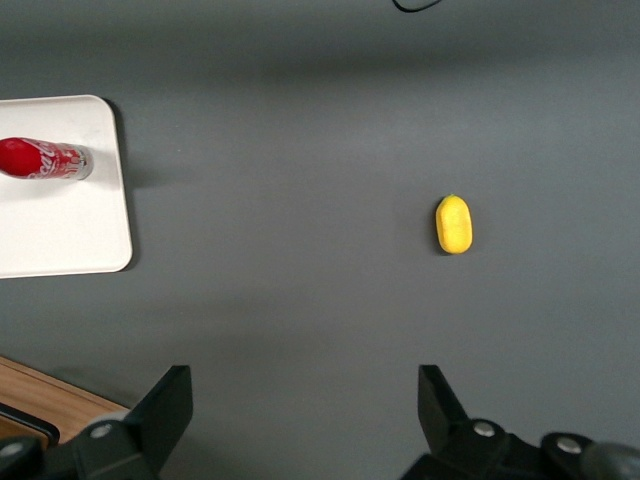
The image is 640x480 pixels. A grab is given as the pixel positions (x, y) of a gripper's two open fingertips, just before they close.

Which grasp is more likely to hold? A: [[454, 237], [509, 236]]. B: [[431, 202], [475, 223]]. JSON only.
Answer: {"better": "B", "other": "finger_hits_object"}

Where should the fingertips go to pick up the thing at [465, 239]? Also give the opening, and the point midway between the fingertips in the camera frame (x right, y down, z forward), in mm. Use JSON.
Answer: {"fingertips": [[422, 223], [478, 219]], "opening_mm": 83, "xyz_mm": [187, -28, 575]}

